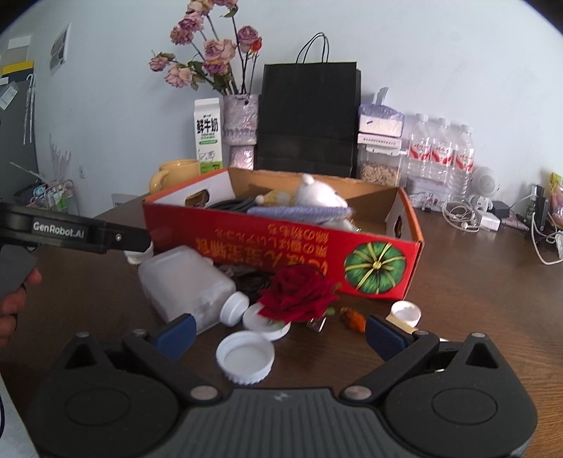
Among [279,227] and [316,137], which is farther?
[316,137]

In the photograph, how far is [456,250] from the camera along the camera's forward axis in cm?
36.1

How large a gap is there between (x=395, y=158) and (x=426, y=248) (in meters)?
0.273

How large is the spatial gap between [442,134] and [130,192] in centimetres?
130.9

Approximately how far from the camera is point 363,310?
240mm

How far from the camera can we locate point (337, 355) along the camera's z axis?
0.634 ft

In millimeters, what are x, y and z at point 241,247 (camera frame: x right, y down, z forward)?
(-43, -7, 276)

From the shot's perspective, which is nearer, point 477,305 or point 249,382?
point 249,382

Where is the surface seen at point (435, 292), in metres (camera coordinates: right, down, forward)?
(0.178, 0.043, 0.265)

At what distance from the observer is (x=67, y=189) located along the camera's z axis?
1.273 metres

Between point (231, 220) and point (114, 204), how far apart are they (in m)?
1.312

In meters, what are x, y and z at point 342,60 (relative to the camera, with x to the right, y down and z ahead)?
(0.163, -0.526, 0.551)

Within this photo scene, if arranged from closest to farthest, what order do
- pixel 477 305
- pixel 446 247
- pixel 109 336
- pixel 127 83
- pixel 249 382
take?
pixel 249 382 → pixel 109 336 → pixel 477 305 → pixel 446 247 → pixel 127 83

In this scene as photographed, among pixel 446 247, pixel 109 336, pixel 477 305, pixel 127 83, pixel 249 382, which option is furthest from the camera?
pixel 127 83

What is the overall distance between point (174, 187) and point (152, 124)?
31.19 inches

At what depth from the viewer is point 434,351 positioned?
0.075 metres

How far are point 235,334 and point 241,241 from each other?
112 millimetres

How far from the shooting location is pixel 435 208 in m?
0.524

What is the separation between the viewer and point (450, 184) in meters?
0.558

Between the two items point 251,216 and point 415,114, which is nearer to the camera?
point 251,216

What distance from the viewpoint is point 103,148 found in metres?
1.076

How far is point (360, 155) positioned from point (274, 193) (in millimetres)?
322

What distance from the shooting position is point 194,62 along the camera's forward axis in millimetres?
568
